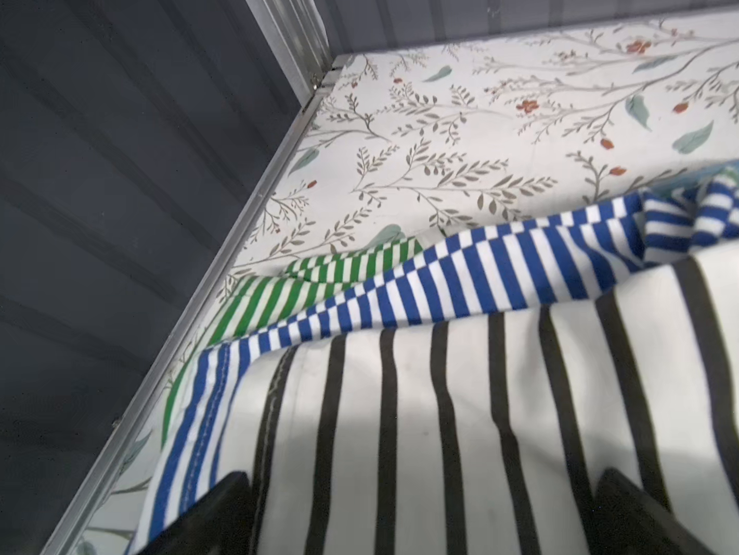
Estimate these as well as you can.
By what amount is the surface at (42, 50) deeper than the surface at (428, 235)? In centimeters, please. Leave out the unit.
4.2
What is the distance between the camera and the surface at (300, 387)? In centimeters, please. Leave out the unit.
11.7
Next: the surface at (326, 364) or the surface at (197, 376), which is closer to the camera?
surface at (326, 364)
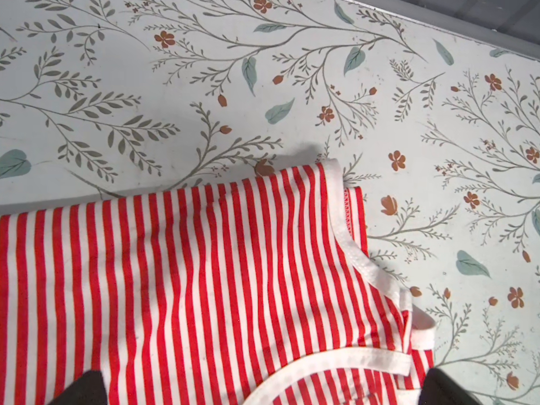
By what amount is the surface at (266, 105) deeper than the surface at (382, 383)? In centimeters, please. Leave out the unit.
4.5
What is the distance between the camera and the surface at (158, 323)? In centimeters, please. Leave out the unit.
19.4
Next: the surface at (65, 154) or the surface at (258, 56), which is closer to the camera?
surface at (65, 154)
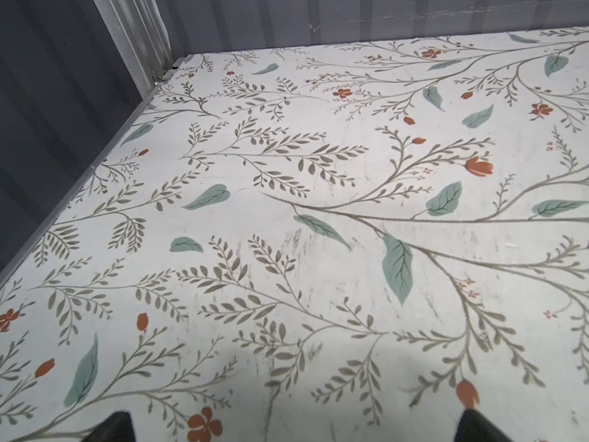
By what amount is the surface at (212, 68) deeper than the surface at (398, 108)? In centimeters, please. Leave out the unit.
9.5
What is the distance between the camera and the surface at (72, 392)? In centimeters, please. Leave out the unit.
14.8
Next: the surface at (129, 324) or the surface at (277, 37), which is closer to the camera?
surface at (129, 324)
